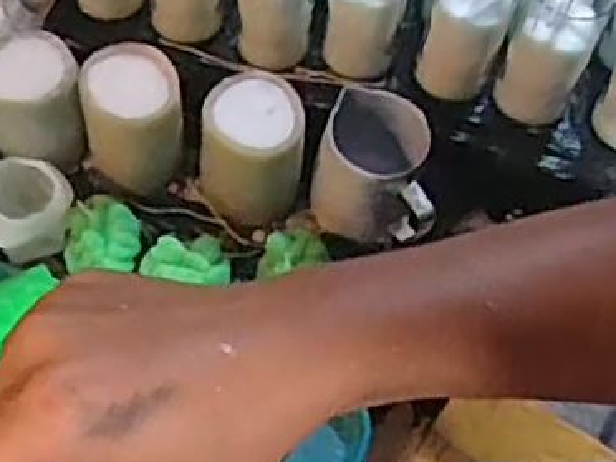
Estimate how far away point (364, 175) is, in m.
0.76
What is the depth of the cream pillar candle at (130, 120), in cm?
82.0
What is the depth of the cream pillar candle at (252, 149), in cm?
81.4
